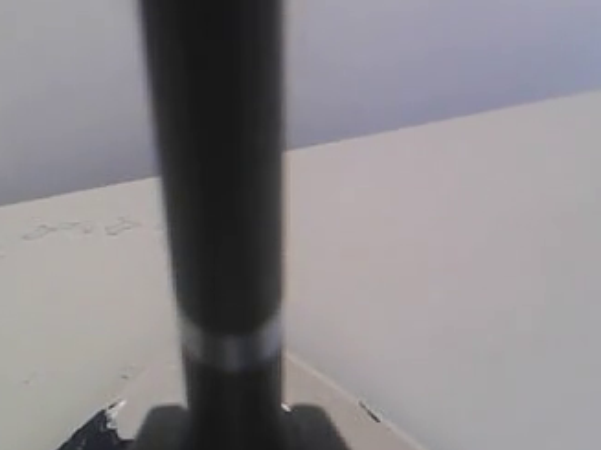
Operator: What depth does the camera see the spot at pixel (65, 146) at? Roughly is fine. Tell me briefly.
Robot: Close to 23 in.
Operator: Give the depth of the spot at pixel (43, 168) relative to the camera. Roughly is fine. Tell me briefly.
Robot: It's roughly 23 in from the lens.
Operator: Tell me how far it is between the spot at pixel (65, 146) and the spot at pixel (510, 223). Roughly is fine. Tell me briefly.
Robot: About 12 in.
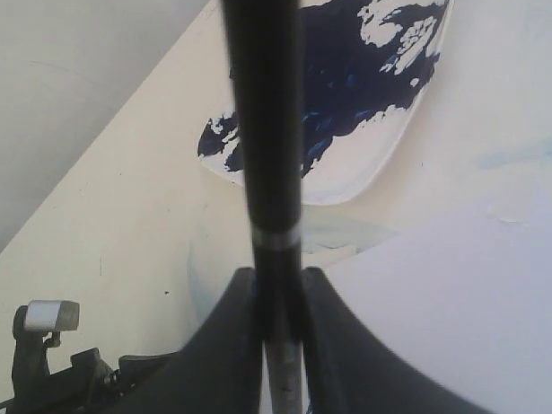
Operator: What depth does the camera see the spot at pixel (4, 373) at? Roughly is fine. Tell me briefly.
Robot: Close to 28 in.
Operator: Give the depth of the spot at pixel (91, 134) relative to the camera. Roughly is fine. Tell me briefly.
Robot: It's roughly 34 in from the lens.
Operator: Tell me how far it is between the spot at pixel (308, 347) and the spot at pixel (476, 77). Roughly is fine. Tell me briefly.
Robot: About 10 in.
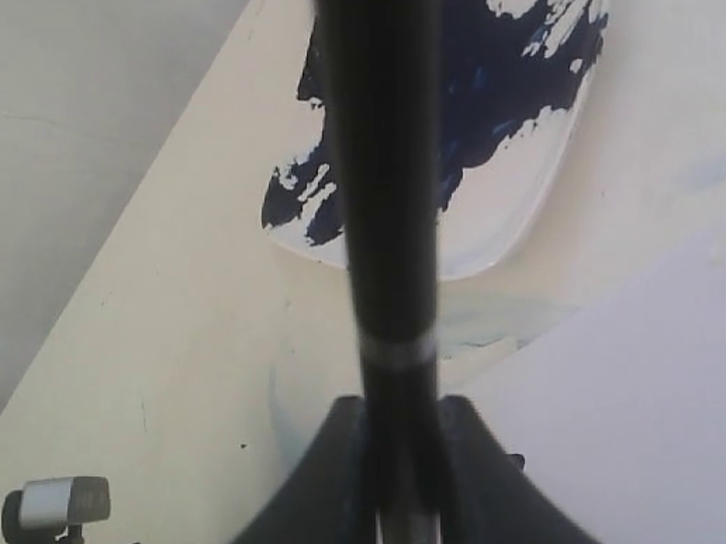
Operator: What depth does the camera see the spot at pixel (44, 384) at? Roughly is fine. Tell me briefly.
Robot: Close to 34 in.
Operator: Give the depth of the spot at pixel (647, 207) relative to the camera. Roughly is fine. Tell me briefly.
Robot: It's roughly 11 in from the lens.
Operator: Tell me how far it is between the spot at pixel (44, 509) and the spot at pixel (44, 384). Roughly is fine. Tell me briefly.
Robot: About 22 in.
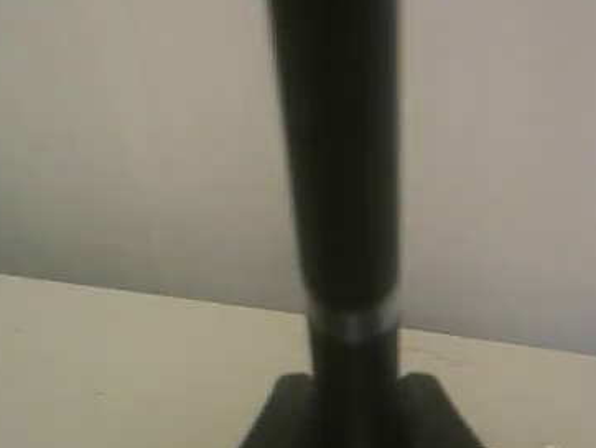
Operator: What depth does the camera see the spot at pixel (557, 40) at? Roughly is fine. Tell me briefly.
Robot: Close to 24 in.
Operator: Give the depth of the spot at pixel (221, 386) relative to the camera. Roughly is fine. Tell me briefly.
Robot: It's roughly 27 in from the lens.
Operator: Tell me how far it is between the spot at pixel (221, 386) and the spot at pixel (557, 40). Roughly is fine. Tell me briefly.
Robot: About 15 in.
